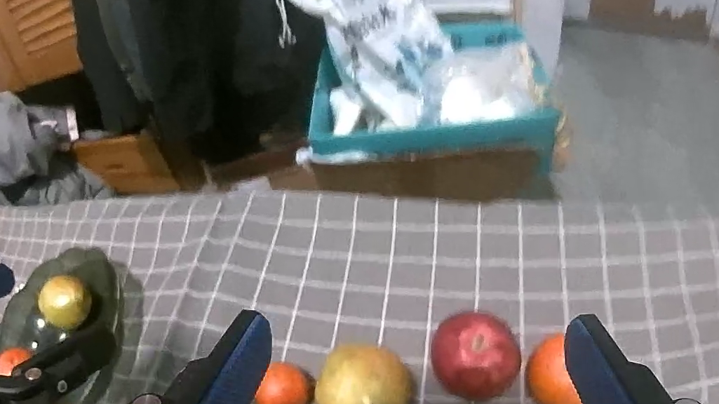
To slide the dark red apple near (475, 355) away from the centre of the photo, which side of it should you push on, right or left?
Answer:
left
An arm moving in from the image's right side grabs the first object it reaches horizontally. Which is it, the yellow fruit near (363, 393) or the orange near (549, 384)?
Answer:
the orange
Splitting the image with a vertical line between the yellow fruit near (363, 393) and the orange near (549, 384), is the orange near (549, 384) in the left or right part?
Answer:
right
